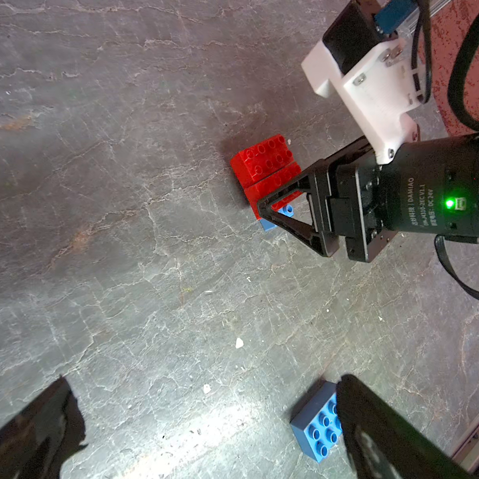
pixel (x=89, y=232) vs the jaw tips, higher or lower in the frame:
higher
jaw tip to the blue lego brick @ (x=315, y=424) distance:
22.3cm
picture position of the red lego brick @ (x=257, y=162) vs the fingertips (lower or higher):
higher
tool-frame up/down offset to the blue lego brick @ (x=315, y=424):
17.5cm down
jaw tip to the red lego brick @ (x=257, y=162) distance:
21.9cm
